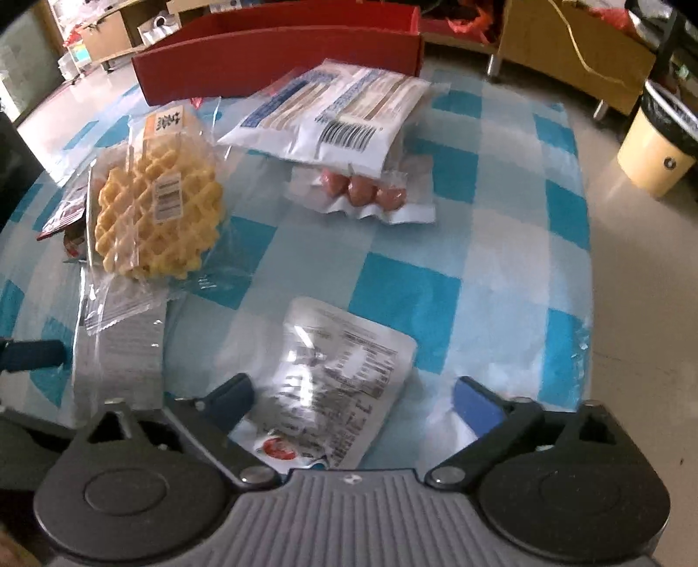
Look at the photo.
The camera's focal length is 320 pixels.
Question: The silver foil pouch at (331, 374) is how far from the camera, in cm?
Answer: Maybe 15.2 centimetres.

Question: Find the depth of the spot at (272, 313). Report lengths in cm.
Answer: 16.4 centimetres from the camera.

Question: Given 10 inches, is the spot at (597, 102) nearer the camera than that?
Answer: no

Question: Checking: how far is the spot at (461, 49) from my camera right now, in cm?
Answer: Roughly 84.3 centimetres from the viewpoint.

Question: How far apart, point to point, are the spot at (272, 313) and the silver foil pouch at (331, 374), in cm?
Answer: They're about 4.4 centimetres apart.

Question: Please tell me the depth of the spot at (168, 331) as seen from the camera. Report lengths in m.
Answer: Roughly 0.161 metres.

